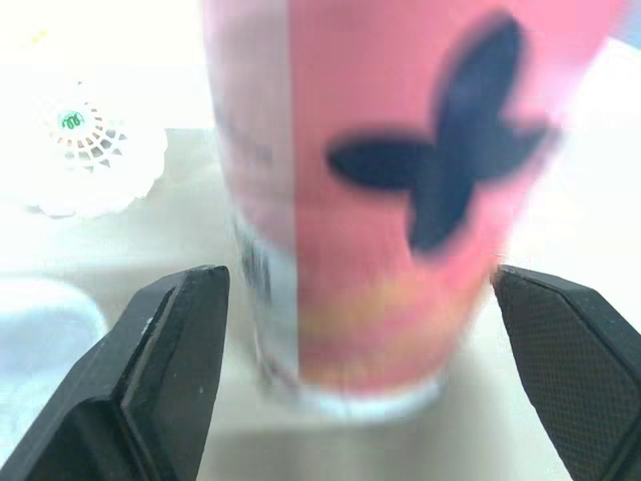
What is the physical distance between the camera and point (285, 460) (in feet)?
0.286

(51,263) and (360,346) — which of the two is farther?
(51,263)

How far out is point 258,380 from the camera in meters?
0.101

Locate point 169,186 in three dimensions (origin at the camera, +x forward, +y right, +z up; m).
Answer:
(0.161, -0.063, 0.022)

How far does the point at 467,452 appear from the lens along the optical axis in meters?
0.087

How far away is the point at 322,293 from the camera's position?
65 millimetres

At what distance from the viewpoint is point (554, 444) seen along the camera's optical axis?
76 millimetres

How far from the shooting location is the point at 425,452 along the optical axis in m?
0.088

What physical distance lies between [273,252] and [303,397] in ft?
0.153

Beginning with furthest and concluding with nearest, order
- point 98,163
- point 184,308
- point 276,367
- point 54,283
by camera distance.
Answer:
point 98,163 > point 54,283 > point 276,367 > point 184,308

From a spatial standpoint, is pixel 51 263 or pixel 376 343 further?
pixel 51 263

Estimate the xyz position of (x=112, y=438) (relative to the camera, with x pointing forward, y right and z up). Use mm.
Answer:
(55, -30, -28)

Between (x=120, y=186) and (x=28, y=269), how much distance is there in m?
0.046

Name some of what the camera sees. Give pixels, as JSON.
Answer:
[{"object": "tube", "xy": [381, 199]}]

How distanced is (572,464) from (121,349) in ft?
0.267

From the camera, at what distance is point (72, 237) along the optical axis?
142mm

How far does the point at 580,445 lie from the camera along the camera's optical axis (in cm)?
6.9
